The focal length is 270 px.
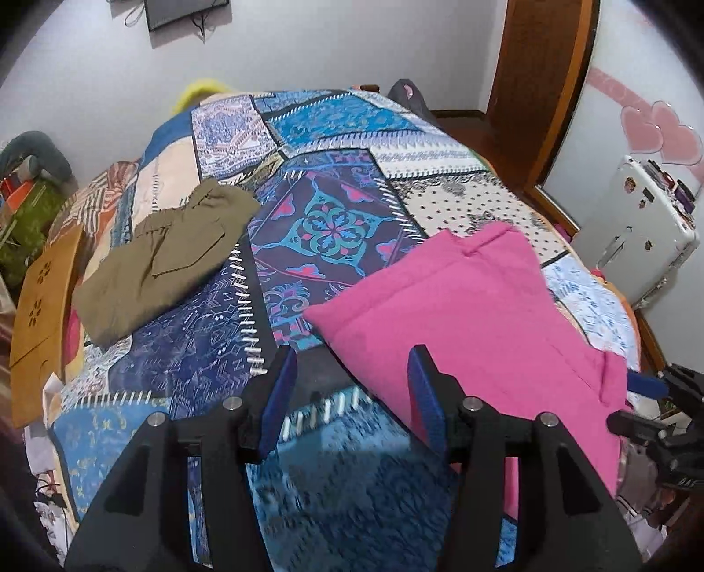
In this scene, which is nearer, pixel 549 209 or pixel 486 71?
pixel 549 209

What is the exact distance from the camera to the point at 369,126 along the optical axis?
17.15 inches

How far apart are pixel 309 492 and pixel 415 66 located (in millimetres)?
2077

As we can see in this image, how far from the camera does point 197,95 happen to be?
3.198 feet

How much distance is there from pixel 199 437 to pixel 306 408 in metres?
0.111

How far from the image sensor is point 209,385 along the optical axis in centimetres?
18.4

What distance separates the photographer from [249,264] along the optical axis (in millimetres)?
263

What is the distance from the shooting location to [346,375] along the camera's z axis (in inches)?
6.99

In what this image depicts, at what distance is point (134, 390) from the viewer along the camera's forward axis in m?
0.188

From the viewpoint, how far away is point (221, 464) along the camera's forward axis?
5.0 cm

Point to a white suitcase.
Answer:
[638, 238]

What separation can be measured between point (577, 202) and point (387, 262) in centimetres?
133.6

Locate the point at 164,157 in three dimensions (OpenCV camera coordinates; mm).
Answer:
(-430, -287, 454)

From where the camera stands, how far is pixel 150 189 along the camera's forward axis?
0.419m

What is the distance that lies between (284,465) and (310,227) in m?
0.241

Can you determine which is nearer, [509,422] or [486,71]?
[509,422]

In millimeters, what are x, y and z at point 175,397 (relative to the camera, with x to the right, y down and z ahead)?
(-158, 101, 186)

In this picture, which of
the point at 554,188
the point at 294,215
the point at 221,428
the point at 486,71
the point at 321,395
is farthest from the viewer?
the point at 486,71

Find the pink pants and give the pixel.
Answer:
[480, 308]

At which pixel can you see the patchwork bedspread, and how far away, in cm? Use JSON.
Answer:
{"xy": [335, 220], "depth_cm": 31.3}
